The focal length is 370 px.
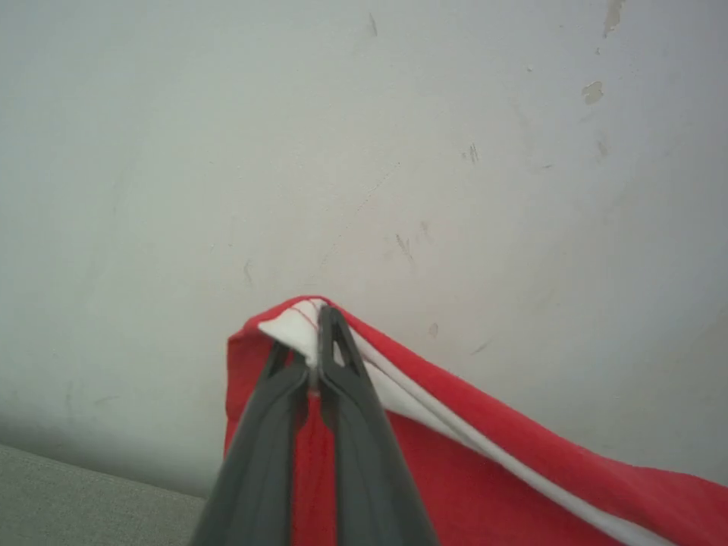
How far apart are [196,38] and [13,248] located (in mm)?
258

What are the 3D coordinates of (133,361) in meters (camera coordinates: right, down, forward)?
(-0.245, 0.095, 0.377)

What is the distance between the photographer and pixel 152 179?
292 millimetres

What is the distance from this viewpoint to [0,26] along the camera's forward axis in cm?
23.1

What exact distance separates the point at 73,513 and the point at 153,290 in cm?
20.1

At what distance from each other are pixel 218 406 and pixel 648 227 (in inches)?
18.64

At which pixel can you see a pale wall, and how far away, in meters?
(148, 152), 0.281 meters

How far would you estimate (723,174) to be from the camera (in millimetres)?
346

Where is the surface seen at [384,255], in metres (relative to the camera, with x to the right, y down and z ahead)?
(0.019, -0.016, 0.347)

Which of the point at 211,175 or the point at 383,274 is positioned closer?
the point at 211,175

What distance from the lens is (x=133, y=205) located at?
30.1cm

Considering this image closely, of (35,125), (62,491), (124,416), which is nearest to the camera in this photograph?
(35,125)

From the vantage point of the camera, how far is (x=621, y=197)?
349mm

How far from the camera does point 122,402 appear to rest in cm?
40.3

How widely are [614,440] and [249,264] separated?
0.488 meters

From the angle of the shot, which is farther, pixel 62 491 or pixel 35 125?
pixel 62 491

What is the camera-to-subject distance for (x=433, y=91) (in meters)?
0.287

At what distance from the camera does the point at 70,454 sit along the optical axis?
428mm
